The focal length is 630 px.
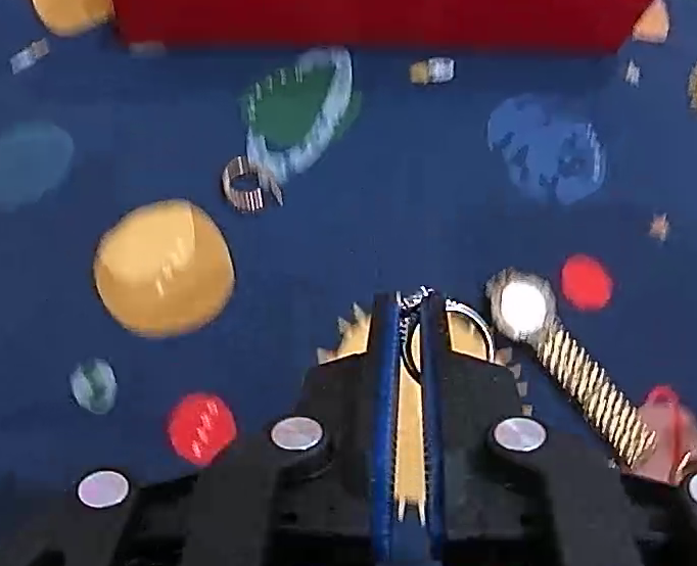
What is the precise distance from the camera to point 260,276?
0.20m

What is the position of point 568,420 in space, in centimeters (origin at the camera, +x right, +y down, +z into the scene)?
(6.9, 4.6, 19.0)

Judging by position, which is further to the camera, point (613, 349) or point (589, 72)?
point (589, 72)

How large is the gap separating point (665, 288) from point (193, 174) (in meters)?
0.18

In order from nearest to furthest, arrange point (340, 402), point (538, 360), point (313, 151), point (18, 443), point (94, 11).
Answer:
point (340, 402) → point (18, 443) → point (538, 360) → point (313, 151) → point (94, 11)

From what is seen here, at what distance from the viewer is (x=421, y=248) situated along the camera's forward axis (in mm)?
215

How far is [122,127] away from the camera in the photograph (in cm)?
22.5

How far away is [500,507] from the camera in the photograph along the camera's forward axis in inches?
2.96

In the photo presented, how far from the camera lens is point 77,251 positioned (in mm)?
198

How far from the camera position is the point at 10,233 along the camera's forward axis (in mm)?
198

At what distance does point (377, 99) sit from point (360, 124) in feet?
0.05

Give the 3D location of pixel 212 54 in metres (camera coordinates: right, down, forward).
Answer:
(-0.059, -0.093, 0.247)

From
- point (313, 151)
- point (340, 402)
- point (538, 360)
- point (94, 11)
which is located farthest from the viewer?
point (94, 11)

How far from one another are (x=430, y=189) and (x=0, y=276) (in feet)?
0.51

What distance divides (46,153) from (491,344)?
173 millimetres

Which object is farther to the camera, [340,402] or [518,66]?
[518,66]

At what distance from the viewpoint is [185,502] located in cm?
8.0

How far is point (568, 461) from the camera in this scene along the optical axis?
0.08 meters

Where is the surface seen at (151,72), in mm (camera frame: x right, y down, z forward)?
(-83, -83, 239)

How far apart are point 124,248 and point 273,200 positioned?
0.179ft

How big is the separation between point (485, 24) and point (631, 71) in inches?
3.33

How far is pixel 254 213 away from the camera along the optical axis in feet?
0.70

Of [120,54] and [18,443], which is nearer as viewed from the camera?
[18,443]
